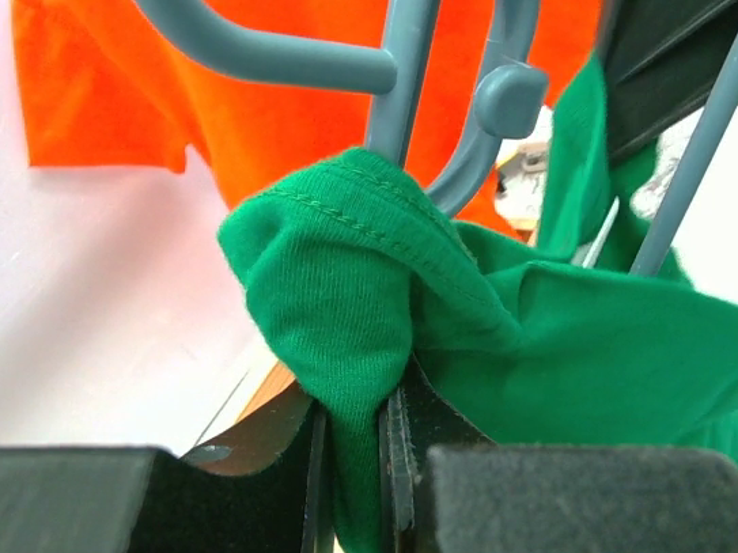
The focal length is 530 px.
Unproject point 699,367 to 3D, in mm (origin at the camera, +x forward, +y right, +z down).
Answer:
(150, 96, 27)

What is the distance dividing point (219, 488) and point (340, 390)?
0.05 meters

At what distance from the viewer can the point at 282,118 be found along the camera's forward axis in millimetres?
447

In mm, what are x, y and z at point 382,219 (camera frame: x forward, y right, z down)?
(95, 2, -10)

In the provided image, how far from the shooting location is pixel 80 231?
0.53m

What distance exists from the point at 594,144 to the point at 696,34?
0.152 ft

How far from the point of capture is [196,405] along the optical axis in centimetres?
64.3

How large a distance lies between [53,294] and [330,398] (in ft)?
1.68

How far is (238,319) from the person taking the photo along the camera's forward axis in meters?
0.68

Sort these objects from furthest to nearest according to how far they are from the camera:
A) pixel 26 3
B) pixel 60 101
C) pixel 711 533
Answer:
pixel 60 101 > pixel 26 3 > pixel 711 533

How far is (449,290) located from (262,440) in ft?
0.16

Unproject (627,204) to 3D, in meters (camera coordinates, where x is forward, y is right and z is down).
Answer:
(0.199, 0.098, -0.027)

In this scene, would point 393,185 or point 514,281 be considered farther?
point 514,281

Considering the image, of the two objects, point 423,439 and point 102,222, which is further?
point 102,222

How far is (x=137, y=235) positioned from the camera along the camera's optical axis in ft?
1.87

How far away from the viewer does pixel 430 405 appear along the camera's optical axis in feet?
0.31

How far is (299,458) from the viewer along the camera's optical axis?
2.87 inches

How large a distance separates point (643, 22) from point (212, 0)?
0.32m

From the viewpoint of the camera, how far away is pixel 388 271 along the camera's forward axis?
9.9cm

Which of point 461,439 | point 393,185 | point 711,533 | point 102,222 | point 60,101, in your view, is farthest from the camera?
point 102,222

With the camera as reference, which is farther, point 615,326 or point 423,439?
point 615,326

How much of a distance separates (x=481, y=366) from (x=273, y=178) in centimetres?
36.8

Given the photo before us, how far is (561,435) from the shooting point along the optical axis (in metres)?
0.15
